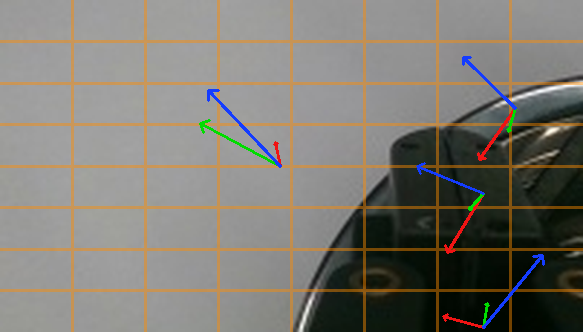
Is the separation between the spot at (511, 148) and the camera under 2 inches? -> No.
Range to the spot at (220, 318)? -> About 6.7 inches.
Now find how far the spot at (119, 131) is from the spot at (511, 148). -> About 4.9 inches.
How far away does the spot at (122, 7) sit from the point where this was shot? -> About 8.3 inches.
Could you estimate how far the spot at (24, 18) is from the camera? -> About 8.5 inches.
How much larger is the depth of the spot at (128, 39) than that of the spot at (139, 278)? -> About 1.1 inches.
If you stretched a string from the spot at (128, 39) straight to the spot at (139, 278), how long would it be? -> About 3.0 inches.
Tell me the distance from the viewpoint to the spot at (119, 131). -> About 7.7 inches.
